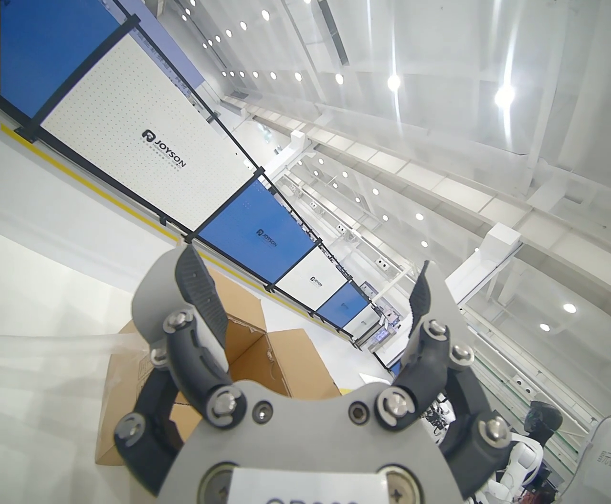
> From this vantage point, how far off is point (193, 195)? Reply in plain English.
Seen from the camera, point (193, 195) lies at a depth of 2.32 m.
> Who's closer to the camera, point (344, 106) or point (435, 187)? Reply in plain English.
Comparing how far point (344, 106) and point (435, 187) are from the camera, the nearer is point (435, 187).
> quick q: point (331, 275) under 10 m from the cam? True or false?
true
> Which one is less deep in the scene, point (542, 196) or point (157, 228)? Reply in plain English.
Between point (542, 196) and point (157, 228), the one closer to the camera is point (157, 228).
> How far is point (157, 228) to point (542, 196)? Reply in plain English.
The straight-line distance between point (157, 228) and point (542, 196) is 10.33 m.
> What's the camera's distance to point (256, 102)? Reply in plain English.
Point (256, 102) is at a depth of 13.64 m.
